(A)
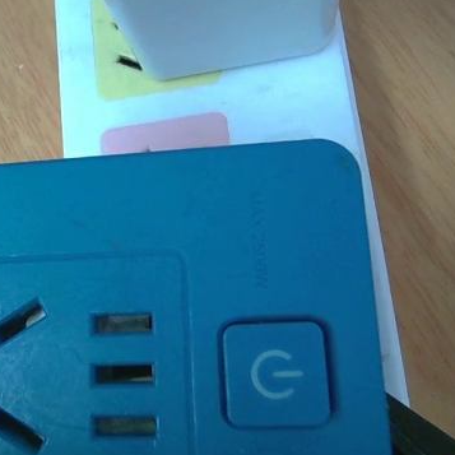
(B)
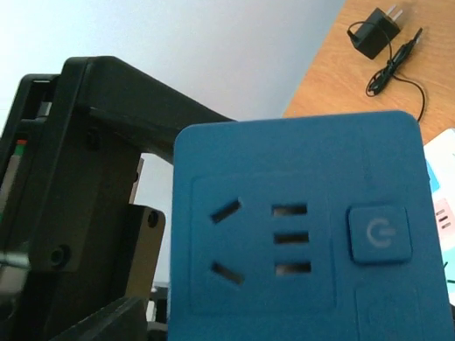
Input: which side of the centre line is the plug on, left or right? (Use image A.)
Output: left
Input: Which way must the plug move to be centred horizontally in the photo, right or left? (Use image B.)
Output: left
